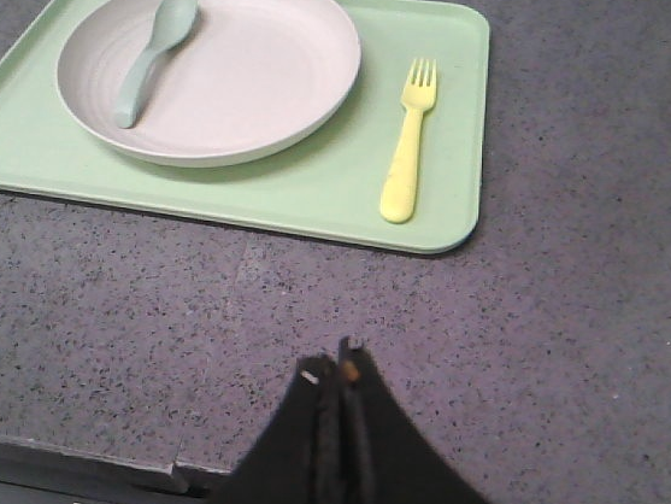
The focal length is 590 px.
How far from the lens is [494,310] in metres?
0.35

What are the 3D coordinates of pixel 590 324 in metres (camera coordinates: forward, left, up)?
(0.342, -0.144, -0.041)

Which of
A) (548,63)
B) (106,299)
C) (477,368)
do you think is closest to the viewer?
(477,368)

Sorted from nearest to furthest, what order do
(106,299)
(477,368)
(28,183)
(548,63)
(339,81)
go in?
(477,368)
(106,299)
(28,183)
(339,81)
(548,63)

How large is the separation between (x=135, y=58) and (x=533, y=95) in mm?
318

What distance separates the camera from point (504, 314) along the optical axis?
1.133 ft

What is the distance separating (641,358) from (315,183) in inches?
8.69

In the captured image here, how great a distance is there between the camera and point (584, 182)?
40.5 cm

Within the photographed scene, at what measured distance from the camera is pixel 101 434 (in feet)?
1.00

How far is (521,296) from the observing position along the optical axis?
35.3cm

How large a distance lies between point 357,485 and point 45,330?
1.029 ft

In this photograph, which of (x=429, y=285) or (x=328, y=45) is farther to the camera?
(x=328, y=45)

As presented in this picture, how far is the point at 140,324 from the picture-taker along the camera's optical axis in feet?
1.12

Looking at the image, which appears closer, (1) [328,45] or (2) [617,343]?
(2) [617,343]

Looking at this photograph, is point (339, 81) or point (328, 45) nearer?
point (339, 81)

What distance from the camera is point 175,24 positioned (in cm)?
48.9

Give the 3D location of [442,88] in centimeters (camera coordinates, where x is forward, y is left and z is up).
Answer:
(46.1, -8.3, 12.7)

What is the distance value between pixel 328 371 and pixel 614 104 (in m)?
0.43

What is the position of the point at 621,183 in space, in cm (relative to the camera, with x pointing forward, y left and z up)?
(40.4, -19.1, 4.6)

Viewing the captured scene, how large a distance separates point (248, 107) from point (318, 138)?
62 millimetres

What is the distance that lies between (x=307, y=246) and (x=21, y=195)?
19.9 centimetres

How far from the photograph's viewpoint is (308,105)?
44.9 centimetres

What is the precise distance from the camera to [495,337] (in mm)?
337
